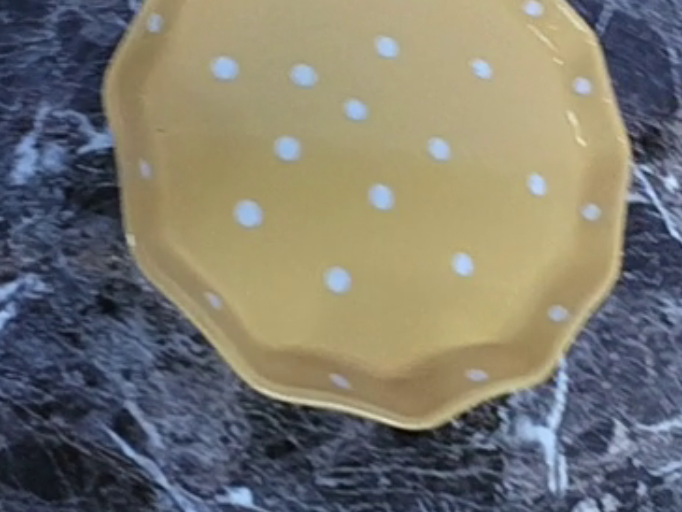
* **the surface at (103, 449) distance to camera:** 18.7 cm
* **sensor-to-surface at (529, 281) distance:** 23.2 cm
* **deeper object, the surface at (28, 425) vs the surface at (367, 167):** The surface at (367, 167)
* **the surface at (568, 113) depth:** 24.7 cm
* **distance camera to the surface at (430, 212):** 22.2 cm
